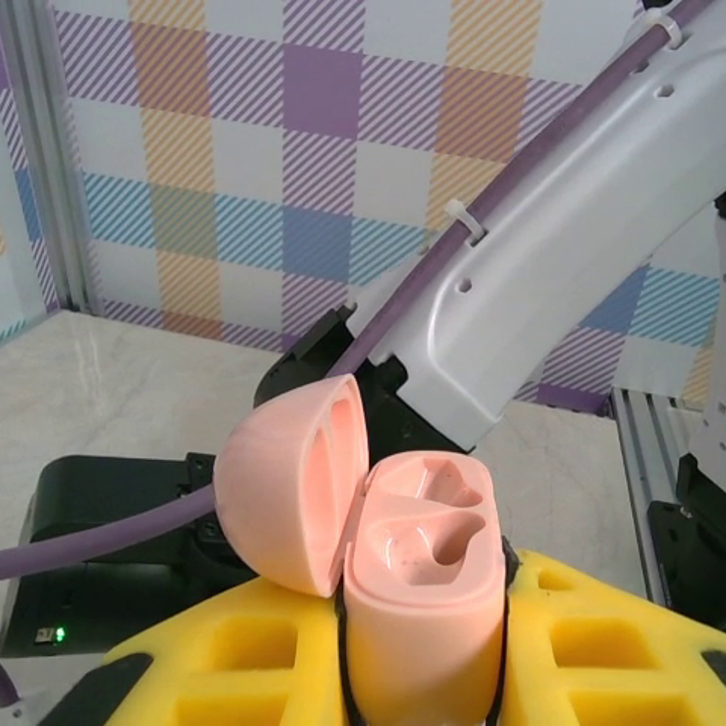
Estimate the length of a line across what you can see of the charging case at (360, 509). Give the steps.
Physical size ≈ 4.5 cm
Opposite edges: (274, 398), (497, 685)
Size in the image = √((497 - 274)² + (685 - 398)²) = 363 px
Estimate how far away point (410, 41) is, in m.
0.612
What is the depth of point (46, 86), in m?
0.679
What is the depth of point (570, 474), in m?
0.601
